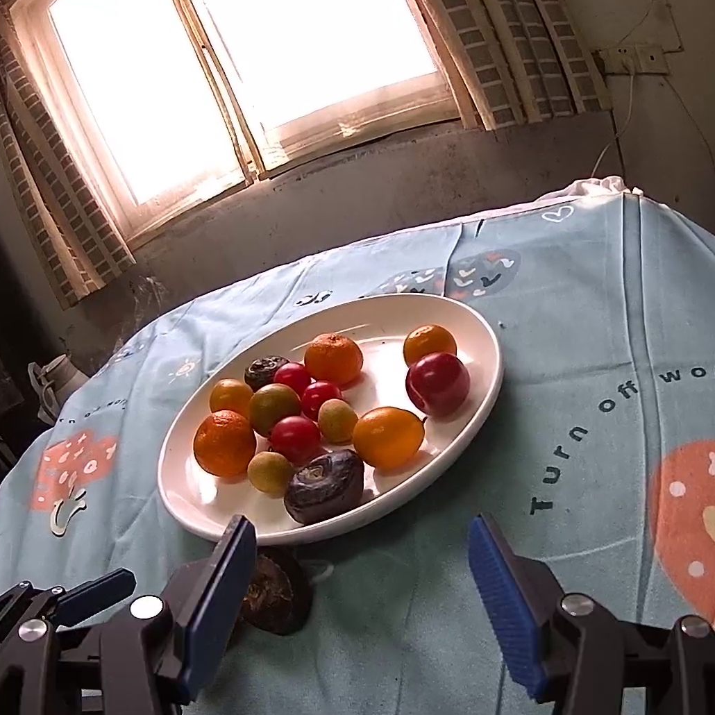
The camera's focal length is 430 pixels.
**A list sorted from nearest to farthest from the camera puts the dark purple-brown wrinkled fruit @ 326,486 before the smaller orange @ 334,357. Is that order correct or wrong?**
Correct

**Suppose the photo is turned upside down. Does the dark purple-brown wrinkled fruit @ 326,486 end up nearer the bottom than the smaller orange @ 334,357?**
No

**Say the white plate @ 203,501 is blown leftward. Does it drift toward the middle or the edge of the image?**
The edge

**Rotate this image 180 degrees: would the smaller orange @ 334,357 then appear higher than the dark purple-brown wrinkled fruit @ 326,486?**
No

